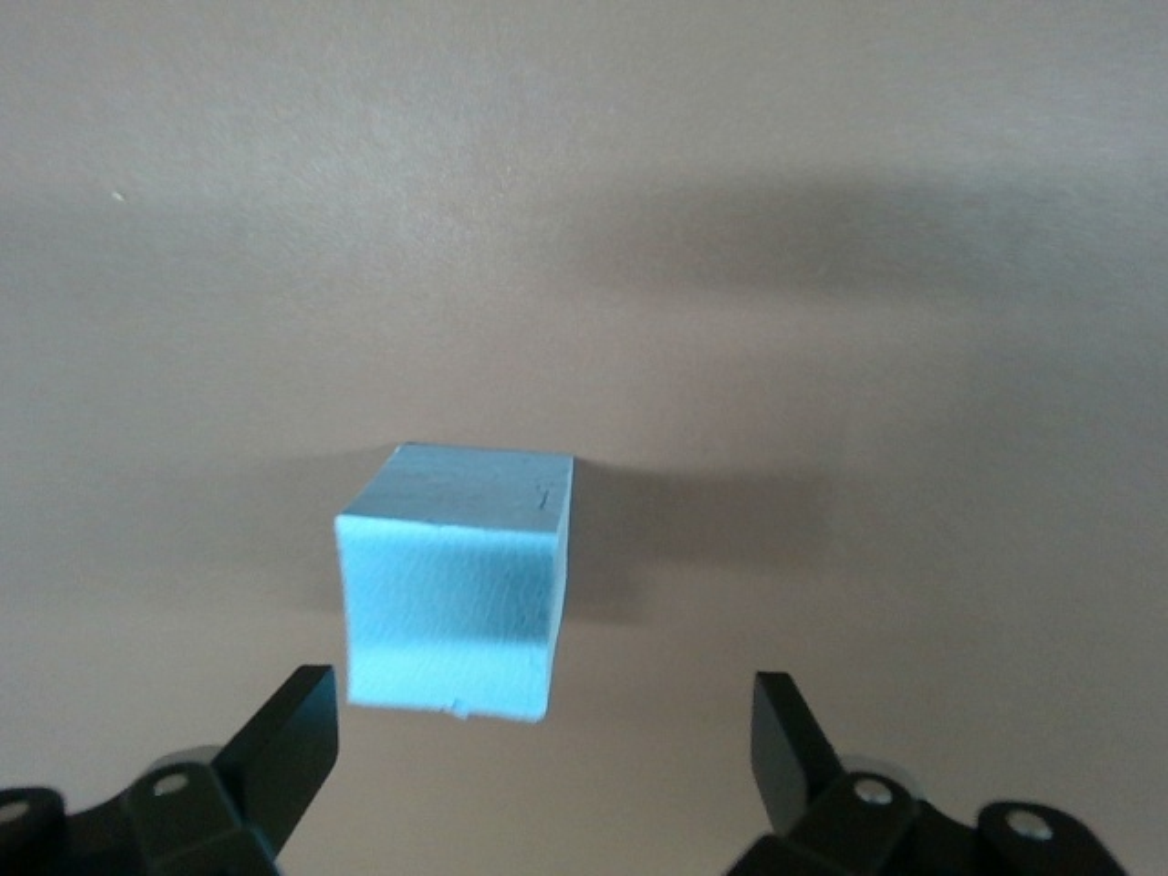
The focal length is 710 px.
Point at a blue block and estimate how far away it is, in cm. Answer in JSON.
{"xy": [451, 542], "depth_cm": 17.6}
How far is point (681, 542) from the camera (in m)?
0.241
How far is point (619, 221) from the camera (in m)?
0.209
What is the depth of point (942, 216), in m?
0.204
